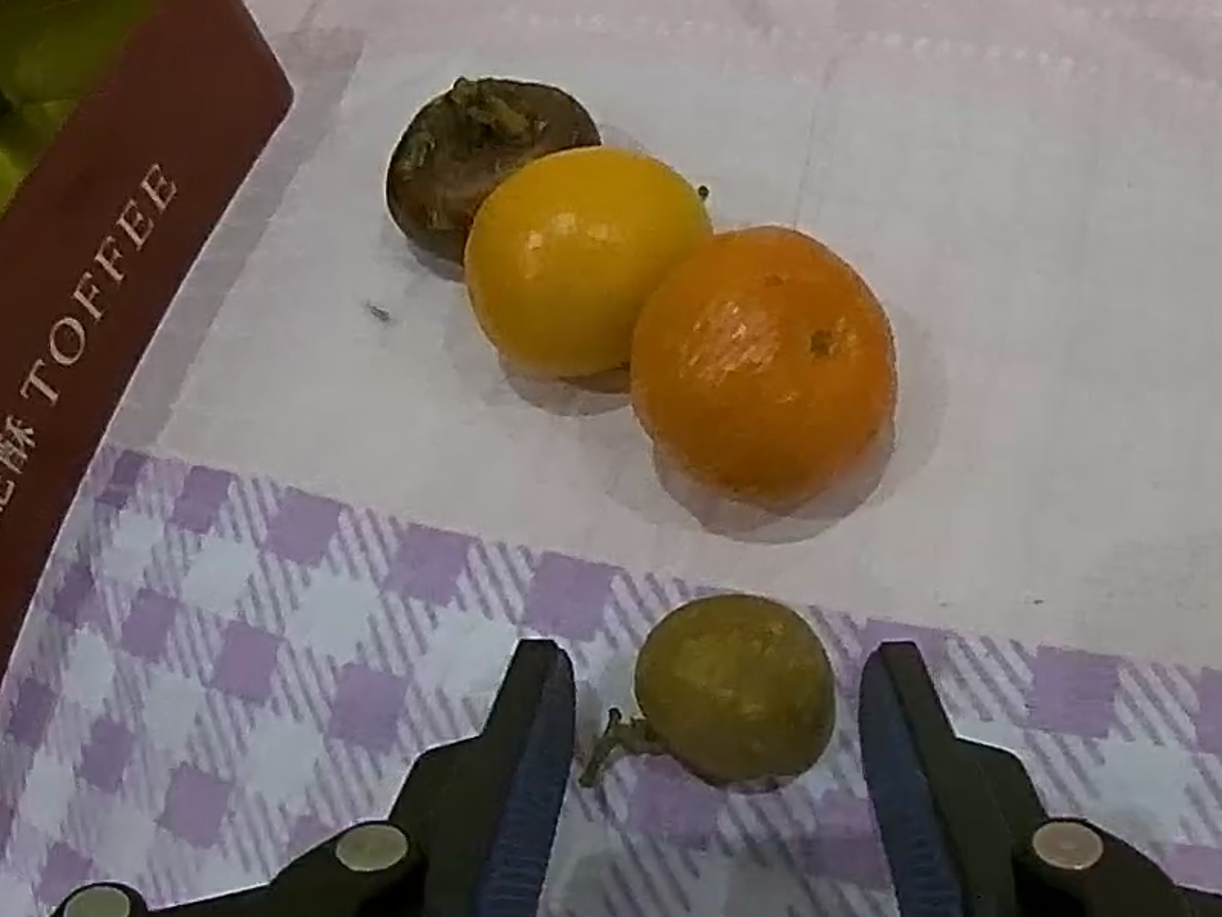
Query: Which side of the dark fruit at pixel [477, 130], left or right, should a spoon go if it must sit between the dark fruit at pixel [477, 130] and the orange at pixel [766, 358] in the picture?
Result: right
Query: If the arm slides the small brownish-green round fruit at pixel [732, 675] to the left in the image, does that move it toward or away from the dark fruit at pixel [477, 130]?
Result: toward
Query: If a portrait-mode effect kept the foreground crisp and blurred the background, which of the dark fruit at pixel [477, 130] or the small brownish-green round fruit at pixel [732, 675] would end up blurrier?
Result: the dark fruit
